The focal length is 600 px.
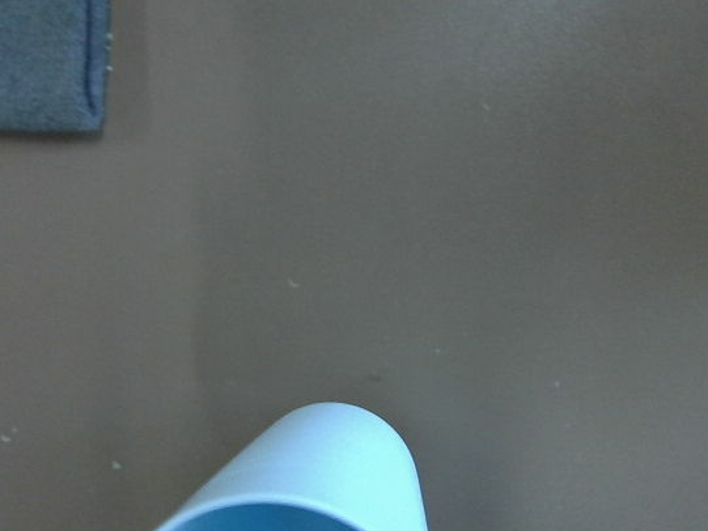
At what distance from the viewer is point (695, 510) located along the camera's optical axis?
20.2cm

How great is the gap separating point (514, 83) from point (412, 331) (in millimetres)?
93

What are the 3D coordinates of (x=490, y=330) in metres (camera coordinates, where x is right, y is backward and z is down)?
(0.048, -0.211, 0.023)

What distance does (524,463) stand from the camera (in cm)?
21.1

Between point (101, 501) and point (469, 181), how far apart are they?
0.184 m

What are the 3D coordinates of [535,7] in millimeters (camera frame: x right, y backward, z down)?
(62, -204, -88)

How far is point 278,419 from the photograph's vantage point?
22.4 centimetres

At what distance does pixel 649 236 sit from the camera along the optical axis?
20.2 cm

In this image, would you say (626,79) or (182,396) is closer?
(626,79)

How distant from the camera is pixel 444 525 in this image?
216 millimetres

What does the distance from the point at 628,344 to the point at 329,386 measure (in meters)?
0.106

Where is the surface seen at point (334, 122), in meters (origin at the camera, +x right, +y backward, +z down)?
(-0.007, -0.216, -0.051)

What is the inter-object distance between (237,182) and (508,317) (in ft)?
0.356

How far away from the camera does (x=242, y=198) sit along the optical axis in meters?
0.223

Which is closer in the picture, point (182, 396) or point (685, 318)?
point (685, 318)

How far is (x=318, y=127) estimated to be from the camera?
0.217 meters

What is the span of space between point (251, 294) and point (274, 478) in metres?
0.084

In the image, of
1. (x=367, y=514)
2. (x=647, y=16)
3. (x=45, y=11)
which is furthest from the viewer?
(x=45, y=11)

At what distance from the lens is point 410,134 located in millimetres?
212

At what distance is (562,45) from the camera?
20.4 centimetres

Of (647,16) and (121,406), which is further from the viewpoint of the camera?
(121,406)

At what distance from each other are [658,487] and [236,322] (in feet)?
0.525

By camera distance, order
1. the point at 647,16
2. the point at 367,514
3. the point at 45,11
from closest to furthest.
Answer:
the point at 367,514, the point at 647,16, the point at 45,11
